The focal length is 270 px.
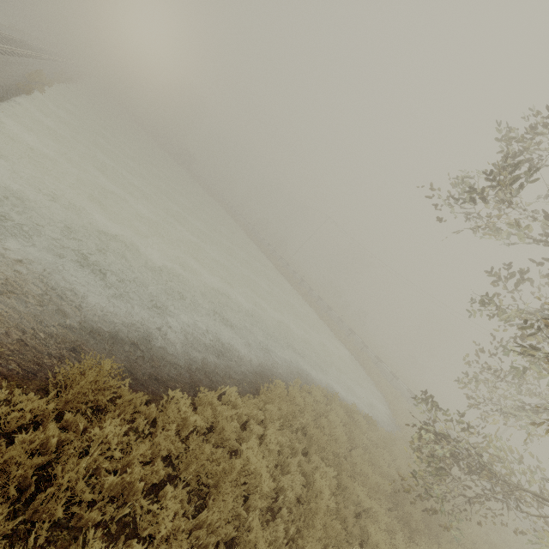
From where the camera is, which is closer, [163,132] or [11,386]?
[11,386]

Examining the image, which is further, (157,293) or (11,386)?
(157,293)

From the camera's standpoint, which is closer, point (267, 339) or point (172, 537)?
point (172, 537)

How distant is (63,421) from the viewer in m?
3.82

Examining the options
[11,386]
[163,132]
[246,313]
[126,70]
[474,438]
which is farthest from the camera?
[126,70]

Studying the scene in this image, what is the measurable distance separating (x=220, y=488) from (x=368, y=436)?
353 inches

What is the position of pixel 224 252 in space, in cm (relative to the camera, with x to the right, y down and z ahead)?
(-411, -179, 2247)

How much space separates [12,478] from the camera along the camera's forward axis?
3070 millimetres

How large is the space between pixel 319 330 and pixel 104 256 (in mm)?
19468

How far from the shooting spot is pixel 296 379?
1077 cm

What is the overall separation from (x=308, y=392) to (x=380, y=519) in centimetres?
470

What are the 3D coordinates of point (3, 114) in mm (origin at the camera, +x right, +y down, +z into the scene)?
(-11753, -6925, 11883)

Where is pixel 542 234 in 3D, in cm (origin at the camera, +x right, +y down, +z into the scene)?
(680, -101, 696)

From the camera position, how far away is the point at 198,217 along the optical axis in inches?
1064

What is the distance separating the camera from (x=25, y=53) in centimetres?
2238

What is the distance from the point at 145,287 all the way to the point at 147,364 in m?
3.44

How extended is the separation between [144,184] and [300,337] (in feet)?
57.3

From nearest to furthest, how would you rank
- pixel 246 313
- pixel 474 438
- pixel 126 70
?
pixel 246 313 < pixel 474 438 < pixel 126 70
